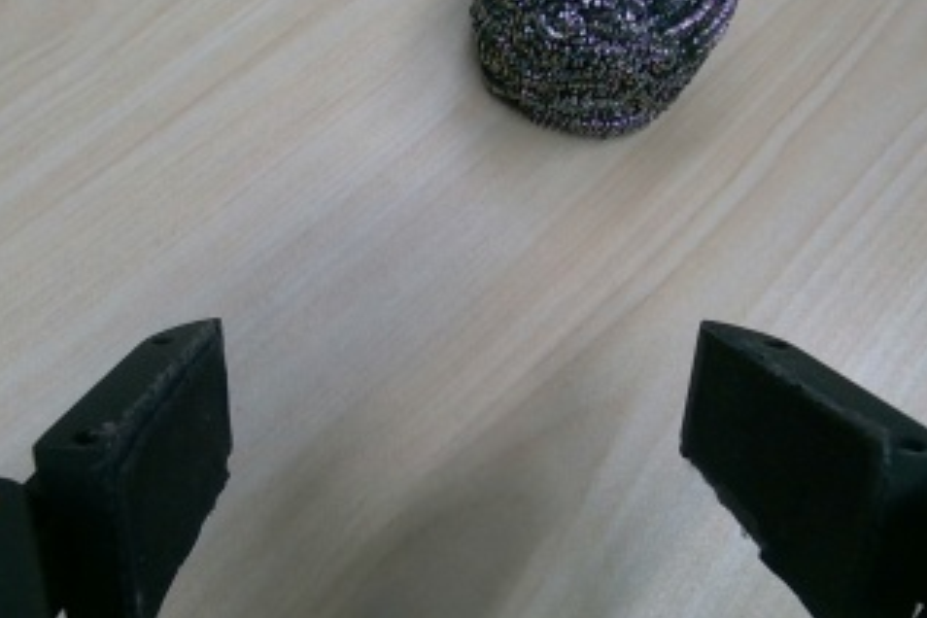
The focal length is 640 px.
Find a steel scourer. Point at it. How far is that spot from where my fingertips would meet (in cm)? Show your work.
Where the fingertips would meet: at (456, 360), depth ≈ 11.4 cm
Steel scourer: at (607, 39), depth ≈ 12.7 cm
Ahead = object depth - fingertip depth = 12.7 - 11.4 = 1.3 cm
Right of the fingertips ≈ 3.2 cm
Down from the fingertips ≈ -6.4 cm
Total distance = √(ahead² + right² + down²) = √(1.3² + 3.2² + (-6.4)²) = 7.3 cm
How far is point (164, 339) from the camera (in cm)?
9.1
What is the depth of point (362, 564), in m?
0.124
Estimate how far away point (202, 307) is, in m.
0.140
